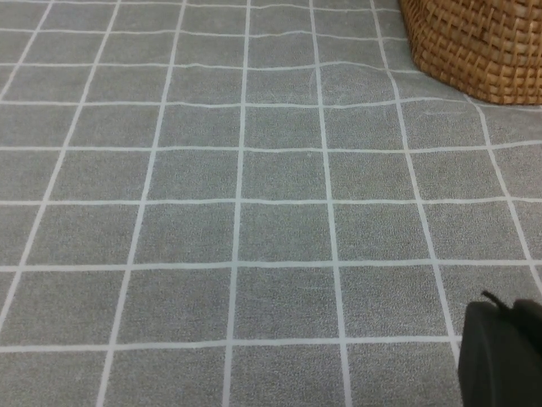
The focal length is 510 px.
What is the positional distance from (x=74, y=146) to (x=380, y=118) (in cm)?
17.6

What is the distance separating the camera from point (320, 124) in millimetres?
303

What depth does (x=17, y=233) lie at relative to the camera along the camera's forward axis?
0.811 ft

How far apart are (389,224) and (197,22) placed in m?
0.218

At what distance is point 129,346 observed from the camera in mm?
209

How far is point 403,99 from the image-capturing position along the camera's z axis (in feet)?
1.045

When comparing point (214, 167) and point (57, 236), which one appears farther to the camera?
point (214, 167)

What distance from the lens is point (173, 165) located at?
0.915ft

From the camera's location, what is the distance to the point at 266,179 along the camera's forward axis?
0.894ft

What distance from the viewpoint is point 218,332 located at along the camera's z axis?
0.699 ft

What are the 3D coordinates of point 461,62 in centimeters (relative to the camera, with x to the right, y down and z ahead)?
(11.9, -8.8, 31.3)

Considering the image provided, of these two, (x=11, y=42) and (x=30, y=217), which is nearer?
(x=30, y=217)

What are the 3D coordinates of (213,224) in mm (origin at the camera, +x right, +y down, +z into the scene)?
(-28, 10, 252)

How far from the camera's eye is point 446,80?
327mm

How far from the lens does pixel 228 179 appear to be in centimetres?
27.2

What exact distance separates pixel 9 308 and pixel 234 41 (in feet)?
0.740

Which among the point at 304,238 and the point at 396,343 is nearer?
the point at 396,343

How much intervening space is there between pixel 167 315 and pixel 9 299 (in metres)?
0.067

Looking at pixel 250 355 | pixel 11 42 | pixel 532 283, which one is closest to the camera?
pixel 250 355

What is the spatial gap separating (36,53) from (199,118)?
0.126 m

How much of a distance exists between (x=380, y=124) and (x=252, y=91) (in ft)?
0.273

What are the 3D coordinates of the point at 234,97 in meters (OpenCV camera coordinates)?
(-0.022, -0.066, 0.319)

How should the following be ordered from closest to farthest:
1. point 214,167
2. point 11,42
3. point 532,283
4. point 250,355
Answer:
point 250,355
point 532,283
point 214,167
point 11,42
